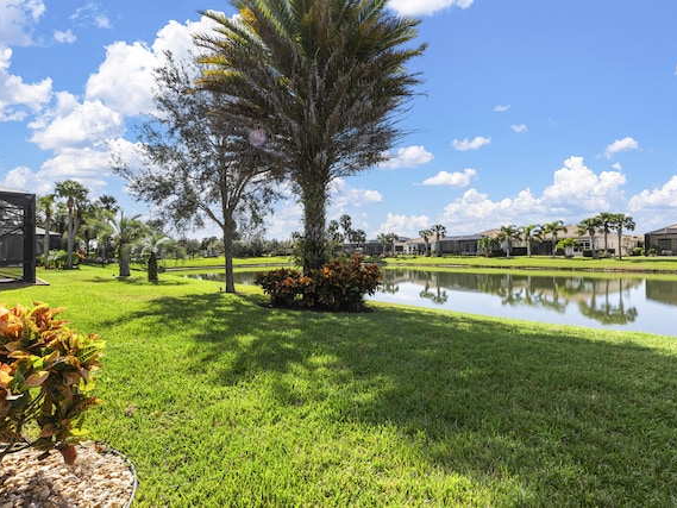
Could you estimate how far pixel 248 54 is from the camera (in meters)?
10.8

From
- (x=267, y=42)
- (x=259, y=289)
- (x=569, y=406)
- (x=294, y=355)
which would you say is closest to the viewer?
(x=569, y=406)

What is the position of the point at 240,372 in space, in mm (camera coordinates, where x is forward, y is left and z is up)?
(4189, 1061, -1295)

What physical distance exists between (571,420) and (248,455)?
8.19 ft

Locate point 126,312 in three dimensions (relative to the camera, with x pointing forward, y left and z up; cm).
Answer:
(748, 411, -113)

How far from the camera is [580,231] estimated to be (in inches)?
2199

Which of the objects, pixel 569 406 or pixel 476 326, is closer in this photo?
pixel 569 406

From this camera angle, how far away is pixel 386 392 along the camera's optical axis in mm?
3630

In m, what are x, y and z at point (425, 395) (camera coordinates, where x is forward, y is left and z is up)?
(3.53, -0.80, -1.30)

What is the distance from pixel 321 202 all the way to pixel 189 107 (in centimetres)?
645

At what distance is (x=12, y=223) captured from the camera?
50.2 feet

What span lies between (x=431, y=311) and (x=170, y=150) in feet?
33.2

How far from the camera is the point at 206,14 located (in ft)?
34.5

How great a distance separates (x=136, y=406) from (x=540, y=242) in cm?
7170

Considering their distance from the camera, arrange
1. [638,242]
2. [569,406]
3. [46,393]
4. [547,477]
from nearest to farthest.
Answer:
[46,393] → [547,477] → [569,406] → [638,242]

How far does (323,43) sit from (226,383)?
9179 millimetres

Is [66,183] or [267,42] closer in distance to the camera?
[267,42]

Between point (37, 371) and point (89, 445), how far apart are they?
1376mm

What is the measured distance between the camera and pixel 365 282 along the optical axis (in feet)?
30.8

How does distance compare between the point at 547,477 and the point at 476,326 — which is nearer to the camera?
the point at 547,477

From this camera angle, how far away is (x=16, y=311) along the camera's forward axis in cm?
211

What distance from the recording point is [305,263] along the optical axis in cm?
1049

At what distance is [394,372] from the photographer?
4.15m
